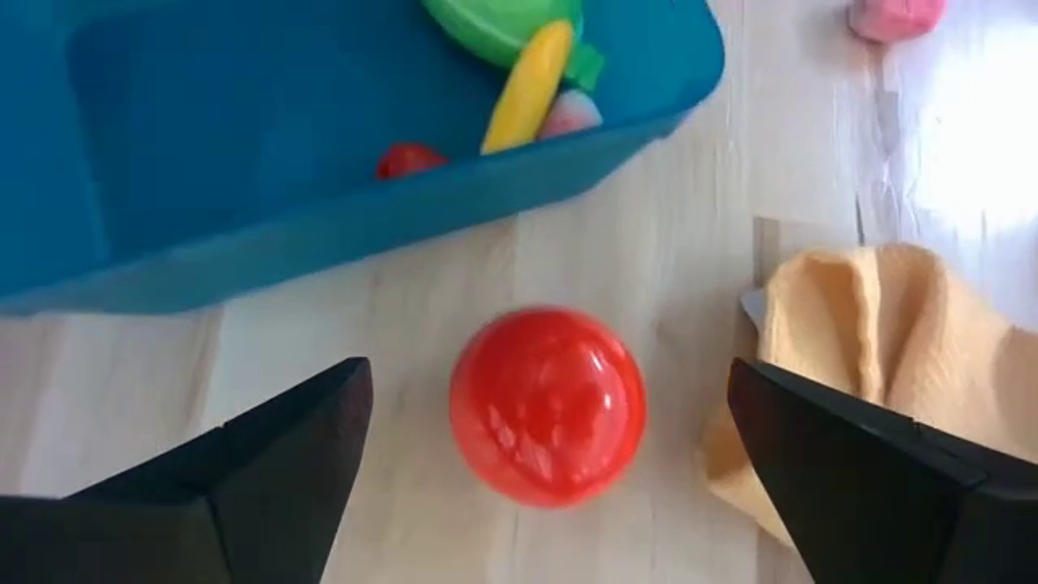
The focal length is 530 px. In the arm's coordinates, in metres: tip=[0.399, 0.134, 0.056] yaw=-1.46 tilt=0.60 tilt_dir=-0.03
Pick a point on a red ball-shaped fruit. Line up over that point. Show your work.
Red ball-shaped fruit: pixel (547, 407)
Spot straight below the gripper: (547, 387)
Gap right in the image: about 0.000 m
Gap up in the image: about -0.005 m
Image right, in the arm's axes = (cos(yaw), sin(yaw)) = (cos(-1.46), sin(-1.46)) = (0.111, -0.994)
Image up, in the arm's axes = (-sin(yaw), cos(yaw)) = (0.994, 0.111)
Move = gap right * image right + gap up * image up = 0.000 * (0.111, -0.994) + (-0.005) * (0.994, 0.111) = (-0.005, -0.001) m
Target = tip + move = (0.399, 0.134) + (-0.005, -0.001) = (0.394, 0.133) m
Distance to move = sqrt((-0.005)^2 + (-0.001)^2) = 0.005 m
Lined up to begin with (within 0.02 m)? 0.005 < 0.02, so yes
